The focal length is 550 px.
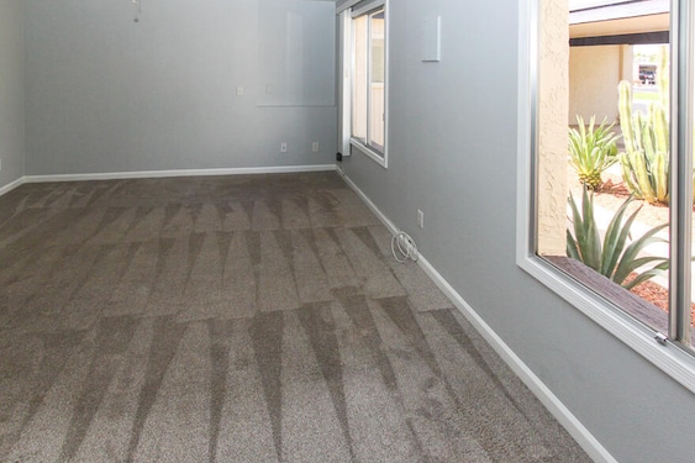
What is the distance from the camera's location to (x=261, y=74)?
7.05 m

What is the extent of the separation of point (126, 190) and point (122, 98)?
1324mm

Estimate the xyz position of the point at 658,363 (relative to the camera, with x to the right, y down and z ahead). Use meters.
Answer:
(0.86, 0.36, 1.51)

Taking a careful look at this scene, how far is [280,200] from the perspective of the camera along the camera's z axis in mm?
5651

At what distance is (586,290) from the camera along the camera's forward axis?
1.90m

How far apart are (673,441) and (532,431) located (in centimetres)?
55

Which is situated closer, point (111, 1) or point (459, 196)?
point (459, 196)

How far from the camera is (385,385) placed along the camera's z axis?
2260 millimetres

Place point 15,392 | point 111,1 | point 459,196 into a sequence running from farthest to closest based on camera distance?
point 111,1, point 459,196, point 15,392

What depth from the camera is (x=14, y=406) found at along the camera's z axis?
207 cm

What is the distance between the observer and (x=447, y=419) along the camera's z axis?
79.9 inches

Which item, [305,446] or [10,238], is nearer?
[305,446]

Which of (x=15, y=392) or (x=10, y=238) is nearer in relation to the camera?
(x=15, y=392)

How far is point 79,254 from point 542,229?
320 cm

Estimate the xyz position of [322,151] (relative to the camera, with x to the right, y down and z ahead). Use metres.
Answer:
(-0.34, -1.10, 7.49)

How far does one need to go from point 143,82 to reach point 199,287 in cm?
431

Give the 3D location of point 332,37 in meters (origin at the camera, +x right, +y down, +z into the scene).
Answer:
(-0.20, -2.56, 7.22)

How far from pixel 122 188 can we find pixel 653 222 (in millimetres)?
5786

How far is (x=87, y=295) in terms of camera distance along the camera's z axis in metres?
3.17

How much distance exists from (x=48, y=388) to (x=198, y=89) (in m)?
5.30

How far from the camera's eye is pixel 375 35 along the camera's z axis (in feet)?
17.6

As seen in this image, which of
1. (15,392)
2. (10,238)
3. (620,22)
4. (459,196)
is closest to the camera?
(620,22)

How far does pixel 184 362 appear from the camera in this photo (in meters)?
2.44
